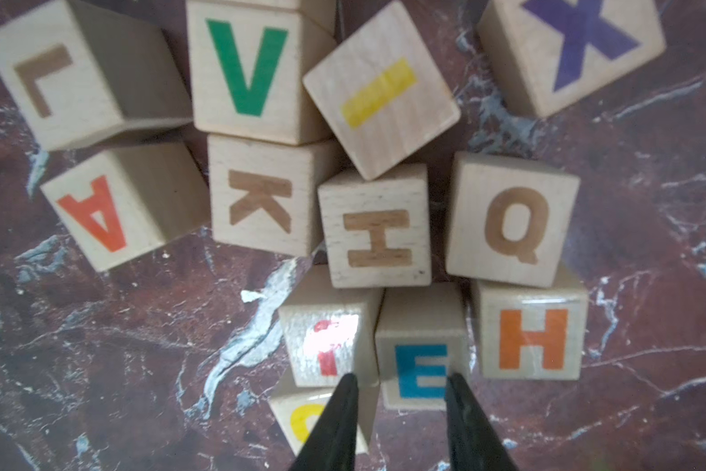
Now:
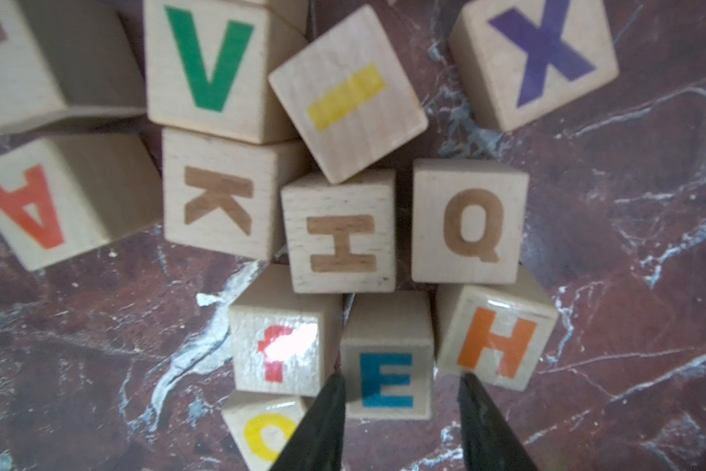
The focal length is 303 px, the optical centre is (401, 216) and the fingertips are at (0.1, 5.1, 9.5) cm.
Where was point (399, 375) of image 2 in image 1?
[435, 366]
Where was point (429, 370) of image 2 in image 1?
[465, 361]
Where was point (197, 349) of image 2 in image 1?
[242, 343]
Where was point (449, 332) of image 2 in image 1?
[483, 322]
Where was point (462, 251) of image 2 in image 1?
[501, 250]
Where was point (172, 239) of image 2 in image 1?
[219, 240]
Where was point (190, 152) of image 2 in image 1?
[233, 156]
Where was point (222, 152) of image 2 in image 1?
[261, 154]
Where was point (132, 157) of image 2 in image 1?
[180, 164]
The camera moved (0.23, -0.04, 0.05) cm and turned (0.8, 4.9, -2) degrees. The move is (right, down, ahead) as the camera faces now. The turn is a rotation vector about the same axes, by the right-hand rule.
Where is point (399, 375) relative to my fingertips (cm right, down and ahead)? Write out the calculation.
Same point in image 1: (435, 366)
Lens distortion: small
Corrected for the turn = (435, 366) rotated by (-0.8, -4.9, 2) degrees = (404, 371)
Parallax in x = 404 - 399 = 5 px, too small to triangulate
Depth ≈ 9.3 cm
Right of the camera ≈ 0.0 cm
Down from the camera ≈ 4.6 cm
Offset = (right, down, depth) - fingertips = (0.0, 4.6, 9.3) - (0.1, 5.1, 9.5) = (-0.1, -0.5, -0.2) cm
If I closed now, would that point be between the fingertips? yes
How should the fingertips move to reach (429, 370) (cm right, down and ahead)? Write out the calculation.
Same point in image 1: (465, 361)
Lens distortion: small
Corrected for the turn = (465, 361) rotated by (-0.8, -4.9, 2) degrees = (434, 366)
Parallax in x = 434 - 429 = 5 px, too small to triangulate
Depth ≈ 9.2 cm
Right of the camera ≈ 0.9 cm
Down from the camera ≈ 4.4 cm
Offset = (right, down, depth) - fingertips = (0.9, 4.4, 9.2) - (0.1, 5.1, 9.5) = (0.8, -0.7, -0.3) cm
If I closed now, would that point be between the fingertips? yes
